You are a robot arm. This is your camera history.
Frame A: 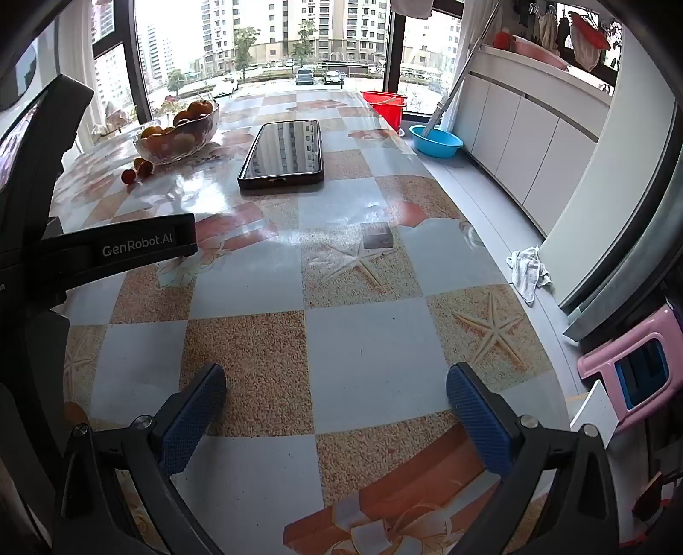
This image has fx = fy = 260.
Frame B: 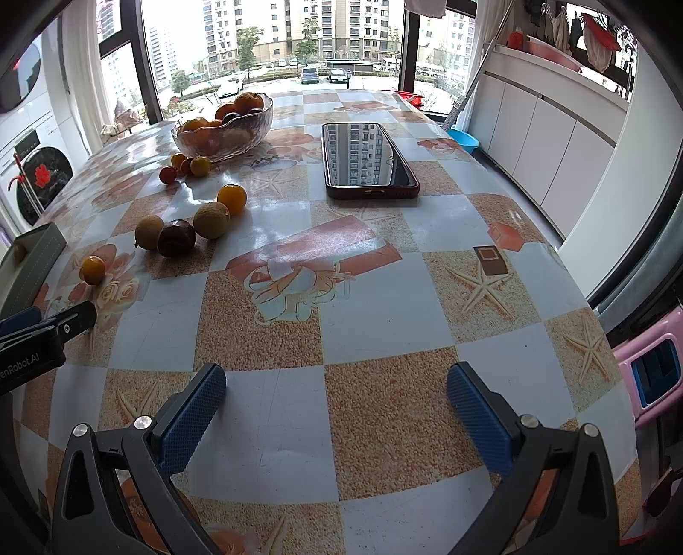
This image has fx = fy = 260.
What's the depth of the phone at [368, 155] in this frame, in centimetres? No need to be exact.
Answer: 22 cm
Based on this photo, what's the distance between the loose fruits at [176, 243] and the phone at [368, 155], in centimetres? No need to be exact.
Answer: 18 cm
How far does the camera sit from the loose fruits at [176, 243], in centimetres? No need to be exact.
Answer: 15 cm
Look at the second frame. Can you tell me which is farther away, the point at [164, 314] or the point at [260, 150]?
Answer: The point at [260, 150]
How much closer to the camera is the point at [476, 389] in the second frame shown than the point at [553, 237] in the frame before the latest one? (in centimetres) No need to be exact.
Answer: 70 cm
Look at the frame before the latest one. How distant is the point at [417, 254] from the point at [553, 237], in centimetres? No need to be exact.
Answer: 108 cm
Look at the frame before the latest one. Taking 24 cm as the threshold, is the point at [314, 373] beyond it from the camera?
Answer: No
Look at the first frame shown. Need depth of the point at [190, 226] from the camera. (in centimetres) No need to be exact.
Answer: 11 cm
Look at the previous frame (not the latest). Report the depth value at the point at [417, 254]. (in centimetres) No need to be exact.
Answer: 16 cm
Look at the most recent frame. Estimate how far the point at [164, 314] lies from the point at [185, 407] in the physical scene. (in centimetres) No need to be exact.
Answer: 8 cm
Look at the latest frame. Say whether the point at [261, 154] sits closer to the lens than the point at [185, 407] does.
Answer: No
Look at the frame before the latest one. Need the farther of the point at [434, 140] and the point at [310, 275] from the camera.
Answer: The point at [434, 140]
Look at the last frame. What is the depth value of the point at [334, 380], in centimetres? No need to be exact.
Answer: 11 cm
